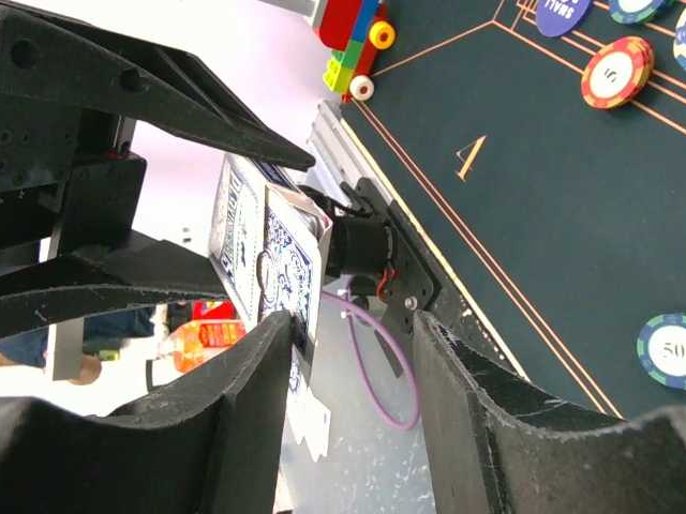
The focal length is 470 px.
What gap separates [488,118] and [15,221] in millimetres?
347

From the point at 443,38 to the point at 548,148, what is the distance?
7.34 inches

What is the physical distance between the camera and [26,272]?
182 mm

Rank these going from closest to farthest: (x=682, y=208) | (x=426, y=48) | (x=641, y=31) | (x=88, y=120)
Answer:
(x=88, y=120) < (x=682, y=208) < (x=641, y=31) < (x=426, y=48)

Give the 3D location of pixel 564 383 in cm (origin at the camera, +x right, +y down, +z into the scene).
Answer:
(15.5, 8.9, 31.8)

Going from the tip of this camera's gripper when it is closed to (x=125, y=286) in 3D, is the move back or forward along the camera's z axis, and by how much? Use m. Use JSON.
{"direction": "forward", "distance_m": 0.049}

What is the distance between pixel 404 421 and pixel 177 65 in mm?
393

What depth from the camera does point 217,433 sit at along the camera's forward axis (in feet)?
0.220

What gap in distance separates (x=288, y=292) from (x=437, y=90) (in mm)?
375

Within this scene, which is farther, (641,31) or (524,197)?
(524,197)

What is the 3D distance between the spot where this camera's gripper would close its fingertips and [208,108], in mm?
104

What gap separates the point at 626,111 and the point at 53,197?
32.0 centimetres

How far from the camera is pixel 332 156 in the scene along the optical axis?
0.663 metres

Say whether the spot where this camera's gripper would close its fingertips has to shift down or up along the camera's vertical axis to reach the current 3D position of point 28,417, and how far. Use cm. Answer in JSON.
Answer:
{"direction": "up", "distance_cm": 1.6}

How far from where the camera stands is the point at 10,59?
5.11 inches

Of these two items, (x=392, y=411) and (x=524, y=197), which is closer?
(x=524, y=197)

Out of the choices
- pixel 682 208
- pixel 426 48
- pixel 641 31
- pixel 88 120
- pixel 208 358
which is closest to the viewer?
pixel 88 120

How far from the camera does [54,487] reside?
0.122 ft

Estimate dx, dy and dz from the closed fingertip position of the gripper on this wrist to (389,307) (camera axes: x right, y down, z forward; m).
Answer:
(0.048, 0.027, 0.358)

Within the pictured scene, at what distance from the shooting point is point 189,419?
64 millimetres

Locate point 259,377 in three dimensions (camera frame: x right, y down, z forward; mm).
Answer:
(-17, 24, 94)

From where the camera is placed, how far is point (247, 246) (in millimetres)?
184

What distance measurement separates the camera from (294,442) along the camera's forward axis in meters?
0.726

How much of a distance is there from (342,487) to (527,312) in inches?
14.50

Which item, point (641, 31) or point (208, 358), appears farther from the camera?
point (208, 358)

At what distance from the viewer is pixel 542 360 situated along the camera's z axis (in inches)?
13.18

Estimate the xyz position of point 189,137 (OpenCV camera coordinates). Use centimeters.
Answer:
(-5.8, -4.5, 17.7)
